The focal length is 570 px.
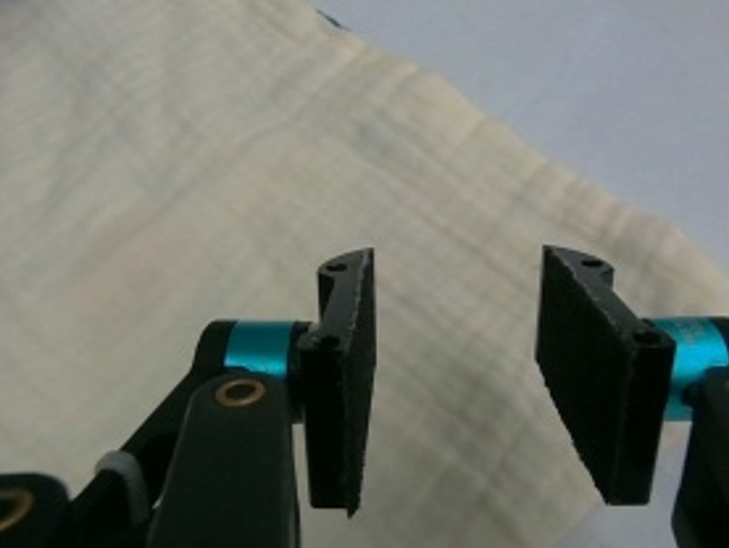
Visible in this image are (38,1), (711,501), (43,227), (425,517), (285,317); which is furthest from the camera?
(38,1)

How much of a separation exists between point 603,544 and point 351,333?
8.7 centimetres

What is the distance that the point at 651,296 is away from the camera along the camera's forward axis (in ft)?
0.477

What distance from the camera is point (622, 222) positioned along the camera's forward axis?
156 mm

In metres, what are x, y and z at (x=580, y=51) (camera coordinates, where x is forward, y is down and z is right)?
(0.188, -0.075, 0.073)

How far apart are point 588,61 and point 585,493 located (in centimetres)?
13.6

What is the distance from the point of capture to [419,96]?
0.189 meters

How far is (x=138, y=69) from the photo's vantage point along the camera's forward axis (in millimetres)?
216

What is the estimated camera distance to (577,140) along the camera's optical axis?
0.563 feet

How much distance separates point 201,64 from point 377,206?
0.094 m

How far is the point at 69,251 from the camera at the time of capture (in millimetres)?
181

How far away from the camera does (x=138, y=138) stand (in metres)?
0.199

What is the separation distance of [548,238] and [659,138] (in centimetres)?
4.9

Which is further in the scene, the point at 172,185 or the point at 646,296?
the point at 172,185

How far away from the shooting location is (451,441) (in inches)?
5.39

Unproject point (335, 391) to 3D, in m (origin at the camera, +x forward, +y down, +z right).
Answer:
(0.072, 0.015, -0.004)

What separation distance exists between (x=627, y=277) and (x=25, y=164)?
19.7 centimetres

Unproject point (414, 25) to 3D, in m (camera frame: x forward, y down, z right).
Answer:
(0.205, -0.090, 0.018)

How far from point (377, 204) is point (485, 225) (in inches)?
1.29

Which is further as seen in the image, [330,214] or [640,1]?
[640,1]

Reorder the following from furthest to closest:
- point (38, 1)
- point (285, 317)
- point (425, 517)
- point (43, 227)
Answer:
point (38, 1), point (43, 227), point (285, 317), point (425, 517)

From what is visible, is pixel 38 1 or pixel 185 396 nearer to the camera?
pixel 185 396

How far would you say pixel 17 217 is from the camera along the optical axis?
0.191 metres
